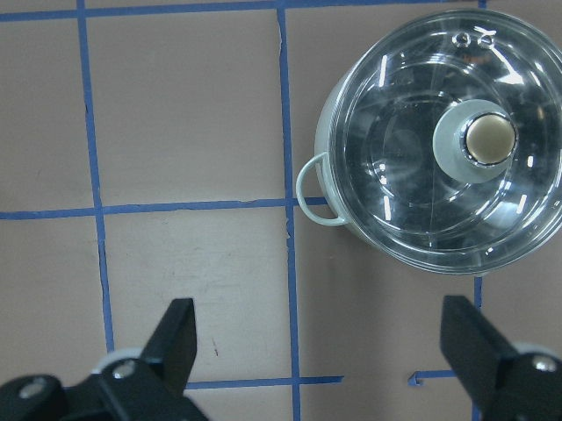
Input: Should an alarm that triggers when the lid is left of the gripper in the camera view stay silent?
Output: yes
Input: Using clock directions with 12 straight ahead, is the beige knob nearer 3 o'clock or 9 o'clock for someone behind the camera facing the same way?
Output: 3 o'clock
